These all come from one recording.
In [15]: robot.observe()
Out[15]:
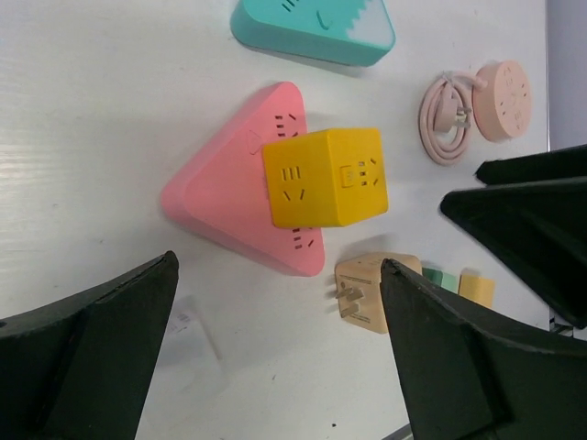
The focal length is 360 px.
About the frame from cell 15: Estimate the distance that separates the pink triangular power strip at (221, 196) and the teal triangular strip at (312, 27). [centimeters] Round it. 15 centimeters
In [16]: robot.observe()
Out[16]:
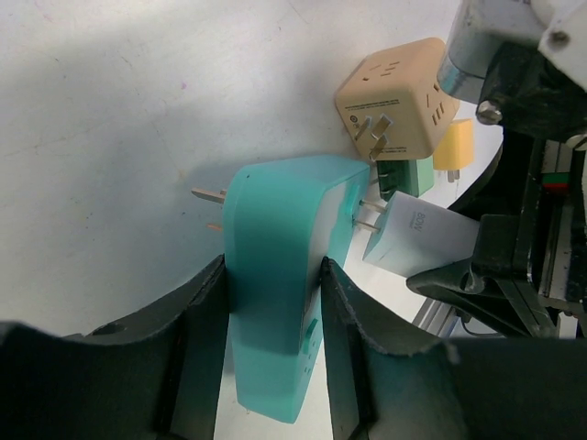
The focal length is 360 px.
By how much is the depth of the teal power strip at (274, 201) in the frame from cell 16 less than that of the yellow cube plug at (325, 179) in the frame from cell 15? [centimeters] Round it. 10 centimeters
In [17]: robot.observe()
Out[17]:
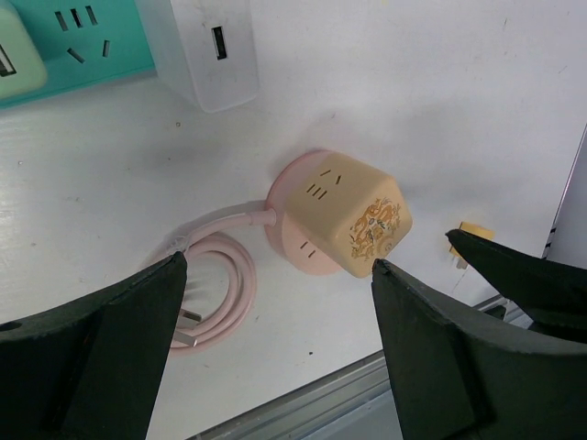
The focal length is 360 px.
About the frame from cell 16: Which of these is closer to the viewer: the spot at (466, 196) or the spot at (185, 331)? the spot at (185, 331)
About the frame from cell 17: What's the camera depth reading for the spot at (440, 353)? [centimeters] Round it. 8 centimeters
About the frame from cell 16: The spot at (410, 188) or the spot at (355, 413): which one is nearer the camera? the spot at (355, 413)
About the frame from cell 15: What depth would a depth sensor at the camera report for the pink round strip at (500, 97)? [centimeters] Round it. 44 centimeters
